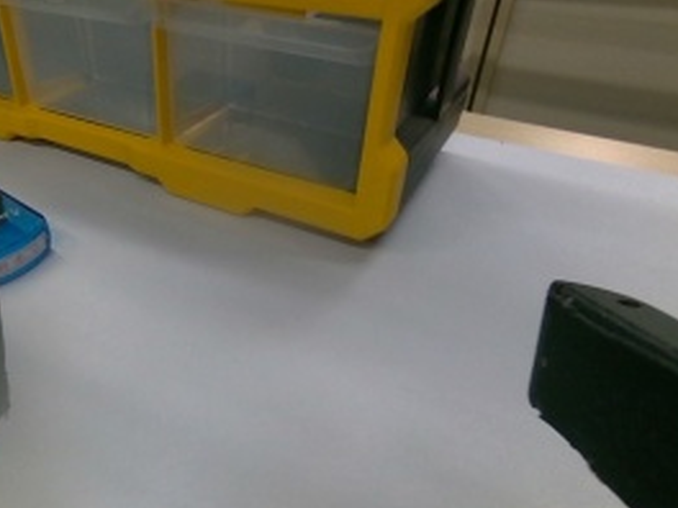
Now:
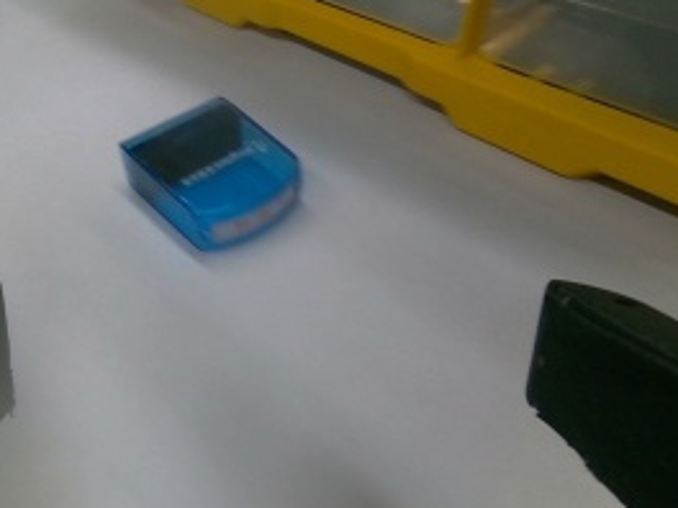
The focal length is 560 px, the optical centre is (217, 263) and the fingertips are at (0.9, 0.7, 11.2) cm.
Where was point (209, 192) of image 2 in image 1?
out of view
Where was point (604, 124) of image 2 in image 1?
[254, 177]
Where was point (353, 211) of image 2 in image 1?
[93, 253]
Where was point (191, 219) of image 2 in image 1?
out of view
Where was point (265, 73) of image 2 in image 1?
[28, 169]
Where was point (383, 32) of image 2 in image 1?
[111, 132]
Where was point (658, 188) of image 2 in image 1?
[291, 214]
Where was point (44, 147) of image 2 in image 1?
out of view
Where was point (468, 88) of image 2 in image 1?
[172, 164]
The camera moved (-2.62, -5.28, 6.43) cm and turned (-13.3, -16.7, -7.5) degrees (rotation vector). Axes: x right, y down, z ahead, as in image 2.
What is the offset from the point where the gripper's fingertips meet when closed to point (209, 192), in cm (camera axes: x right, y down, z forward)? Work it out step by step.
Same point in image 1: out of view, so can't triangulate
Depth ≈ 20.0 cm
Right of the camera = (x - centre x) * depth / focal length = (209 - 217) * 20.0 / 560 = -0.3 cm
Down from the camera = (y - centre y) * depth / focal length = (192 - 263) * 20.0 / 560 = -2.5 cm
Offset = (right, down, depth) - fingertips = (-0.3, -2.5, 20.0) - (0.9, 0.7, 11.2) = (-1.2, -3.2, 8.8) cm
Between the fingers? no
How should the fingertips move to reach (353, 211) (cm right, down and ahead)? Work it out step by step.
Same point in image 1: (93, 253)
Lens distortion: small
Without the rotation = (93, 253) rotated by (13.3, 16.7, 7.5) degrees = (268, 115)
Shift in y = 115 - 211 = -96 px
Pixels from centre = 115 - 263 = -148 px
Depth = (focal length * move down - pixels from centre * move ahead) / shift = (560 * (-5.28) - (-148) * 6.43) / (-96) = (-2956.8 - (-951.64)) / (-96) = -2005.16 / (-96) = 20.9 cm
Right of the camera = (x - centre x) * depth / focal length = (353 - 217) * 20.9 / 560 = 5.1 cm
Down from the camera = (y - centre y) * depth / focal length = (211 - 263) * 20.9 / 560 = -1.9 cm
Offset = (right, down, depth) - fingertips = (5.1, -1.9, 20.9) - (0.9, 0.7, 11.2) = (4.2, -2.6, 9.7) cm
Between the fingers? no
